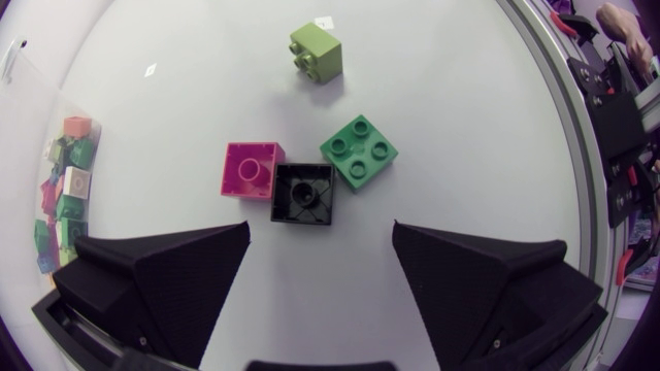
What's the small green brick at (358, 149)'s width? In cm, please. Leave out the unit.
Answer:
3.1
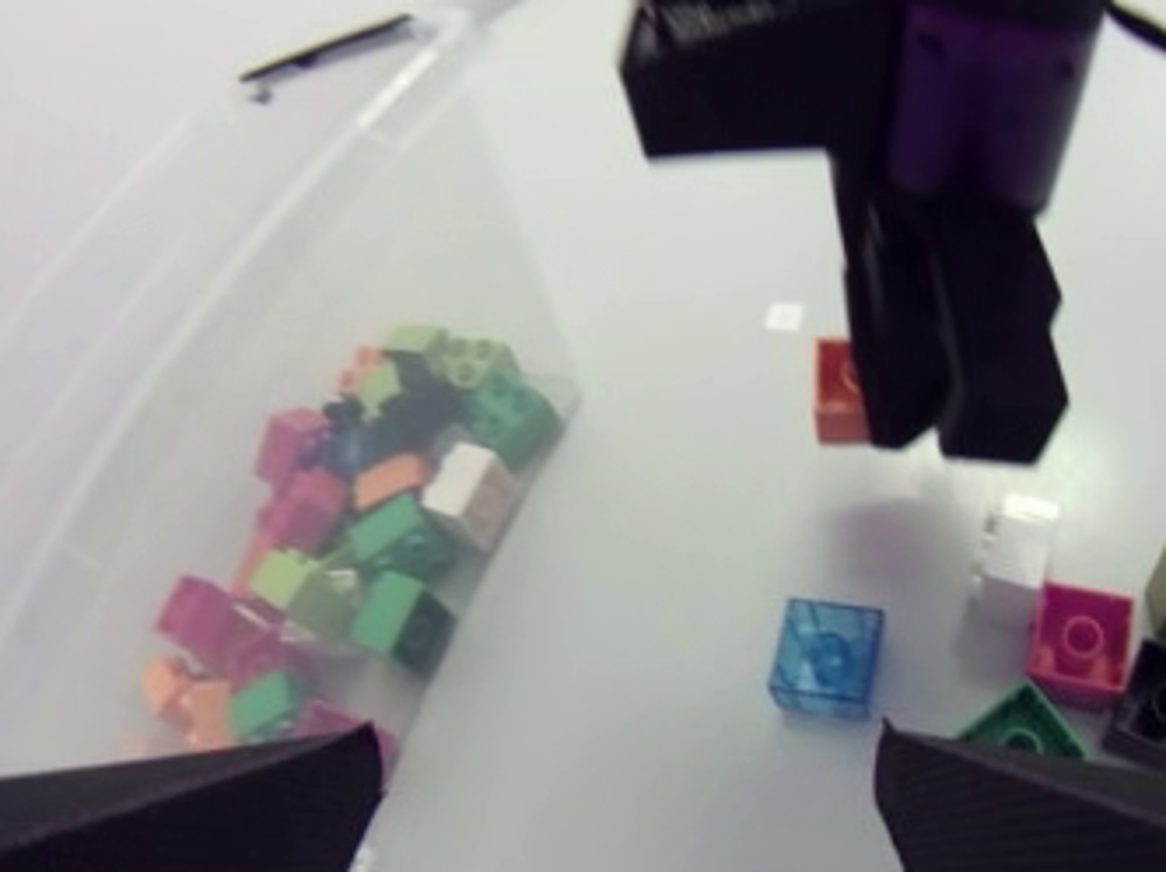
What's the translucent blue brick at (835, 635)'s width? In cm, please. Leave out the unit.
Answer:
3.0
